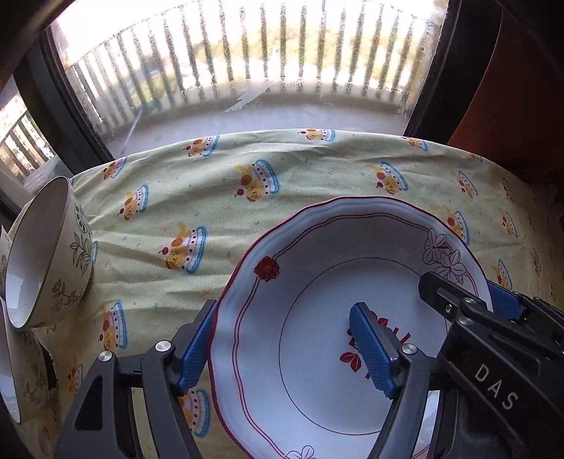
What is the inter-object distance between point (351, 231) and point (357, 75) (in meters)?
0.356

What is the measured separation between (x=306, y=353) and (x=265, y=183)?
5.13 inches

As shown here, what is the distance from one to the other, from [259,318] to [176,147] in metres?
0.200

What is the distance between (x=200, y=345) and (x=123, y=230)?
142mm

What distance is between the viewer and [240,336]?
0.097m

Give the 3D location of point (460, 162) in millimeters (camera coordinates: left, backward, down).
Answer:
(-233, -199, -111)

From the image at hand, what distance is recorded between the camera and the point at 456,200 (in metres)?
0.173

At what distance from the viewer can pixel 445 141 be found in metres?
0.321

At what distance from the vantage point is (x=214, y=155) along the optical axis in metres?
0.188

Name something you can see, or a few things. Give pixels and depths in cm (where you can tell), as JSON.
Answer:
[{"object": "yellow cake-print cloth", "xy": [211, 198], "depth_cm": 16.7}, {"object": "window", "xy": [247, 70]}]

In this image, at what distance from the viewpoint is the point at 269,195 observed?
0.550ft

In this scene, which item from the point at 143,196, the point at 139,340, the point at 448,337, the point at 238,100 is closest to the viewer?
the point at 448,337

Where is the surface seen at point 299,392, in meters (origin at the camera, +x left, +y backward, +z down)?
(-0.009, -0.101, 0.080)

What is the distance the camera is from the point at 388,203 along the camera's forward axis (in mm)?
121

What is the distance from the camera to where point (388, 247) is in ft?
0.424

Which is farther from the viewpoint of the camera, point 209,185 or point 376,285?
point 209,185

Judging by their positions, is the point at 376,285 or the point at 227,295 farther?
the point at 376,285

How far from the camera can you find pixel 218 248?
5.87 inches
